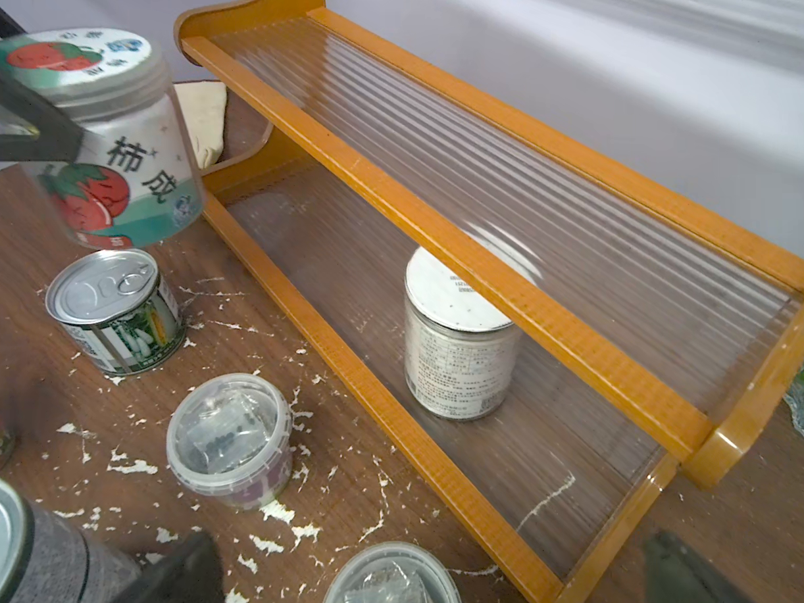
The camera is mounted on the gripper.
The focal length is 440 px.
the strawberry-lid jar at (120, 150) alignment move from the gripper axis ... 15.4 centimetres left, then 5.6 centimetres up
gripper approach offset of the tin can at (114, 307) ... 22.6 centimetres
remaining fingertip advance to the white-lid jar at (458, 342) ... 16.5 centimetres
forward reach from the gripper tips to the strawberry-lid jar at (120, 150) ... 16.4 centimetres
lateral correction for the white-lid jar at (458, 342) ... right
left or right from the jaws to the tin can at (114, 307) ... left
